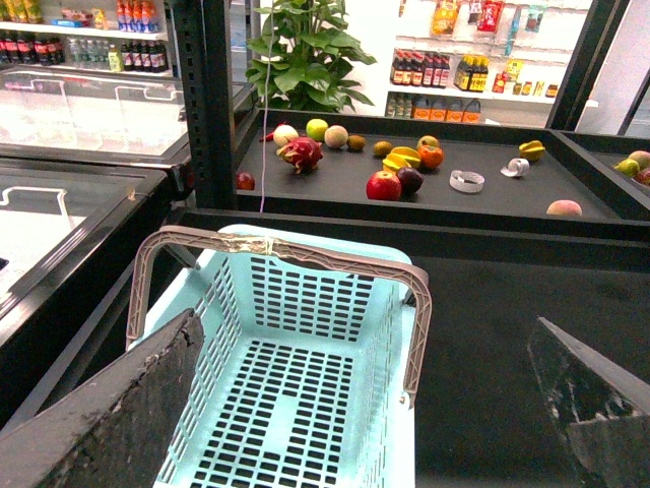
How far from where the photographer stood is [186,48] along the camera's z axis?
71.4 cm

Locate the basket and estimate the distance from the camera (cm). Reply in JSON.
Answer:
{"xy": [305, 295], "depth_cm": 64.4}

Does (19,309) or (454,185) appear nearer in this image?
(19,309)

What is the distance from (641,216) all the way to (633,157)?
0.461 m

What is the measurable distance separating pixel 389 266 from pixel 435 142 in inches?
45.05

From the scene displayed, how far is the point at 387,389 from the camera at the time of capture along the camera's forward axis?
0.431 m

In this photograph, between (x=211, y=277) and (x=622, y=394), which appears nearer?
(x=622, y=394)

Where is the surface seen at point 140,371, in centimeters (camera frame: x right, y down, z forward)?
(-3.4, 2.3, 7.5)

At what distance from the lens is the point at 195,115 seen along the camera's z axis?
0.785m

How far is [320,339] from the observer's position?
681 mm

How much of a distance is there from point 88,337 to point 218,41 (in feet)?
1.803

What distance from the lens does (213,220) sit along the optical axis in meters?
0.883

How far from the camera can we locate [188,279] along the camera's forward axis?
1.649 ft

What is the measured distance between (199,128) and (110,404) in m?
0.808

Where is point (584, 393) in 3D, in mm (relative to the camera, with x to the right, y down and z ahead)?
(52, 29, 80)

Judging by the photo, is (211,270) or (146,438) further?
(211,270)

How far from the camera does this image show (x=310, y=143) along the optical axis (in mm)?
1246

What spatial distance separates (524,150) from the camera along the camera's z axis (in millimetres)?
1467
